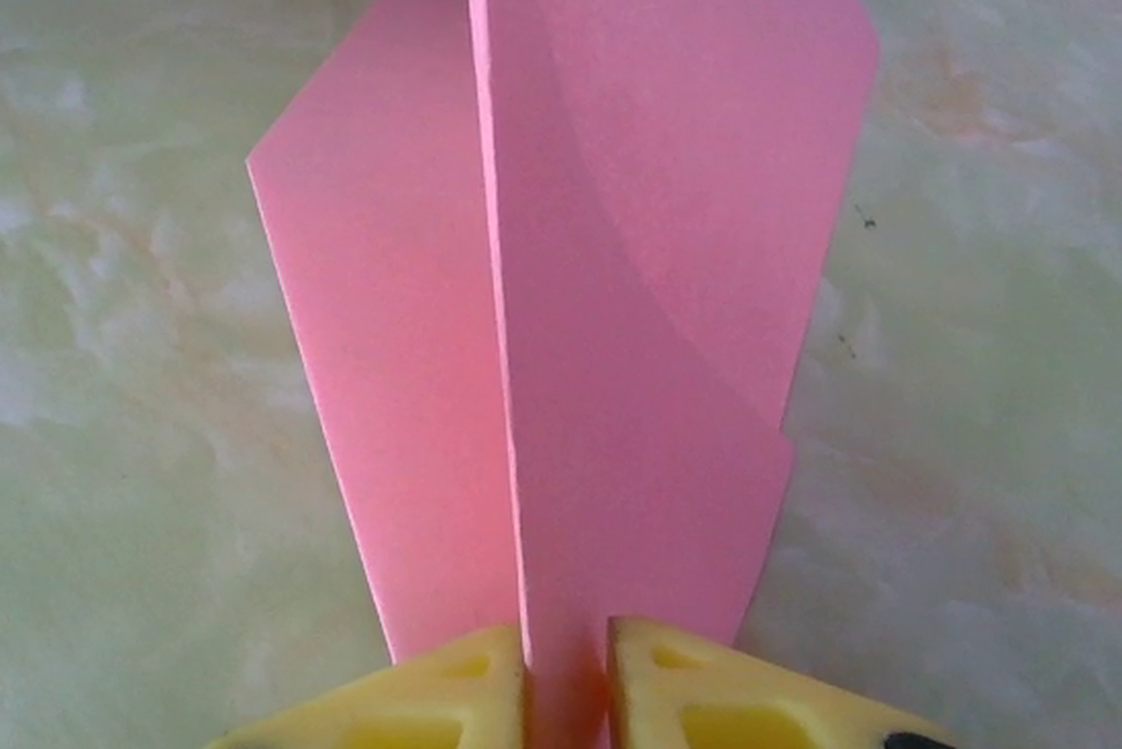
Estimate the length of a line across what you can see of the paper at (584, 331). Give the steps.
Physical span ≈ 8.6 cm
Edge pixels: (277, 266), (790, 375)
Apparent span = sqrt((790 - 277)^2 + (375 - 266)^2) = 524 px
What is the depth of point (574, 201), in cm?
9.4
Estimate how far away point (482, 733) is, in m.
0.066
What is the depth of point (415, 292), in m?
0.125
